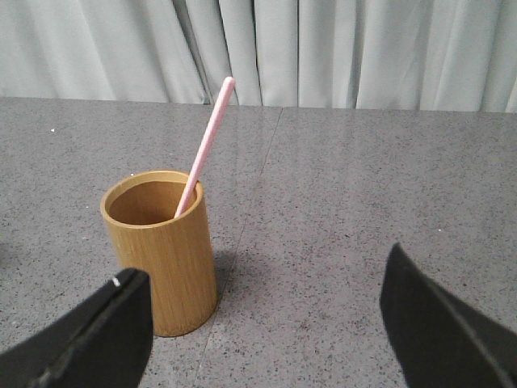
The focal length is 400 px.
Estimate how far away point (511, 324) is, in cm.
35.9
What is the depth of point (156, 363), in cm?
34.6
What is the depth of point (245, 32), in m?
0.712
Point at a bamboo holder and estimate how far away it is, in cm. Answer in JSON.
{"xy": [164, 246], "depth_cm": 30.6}
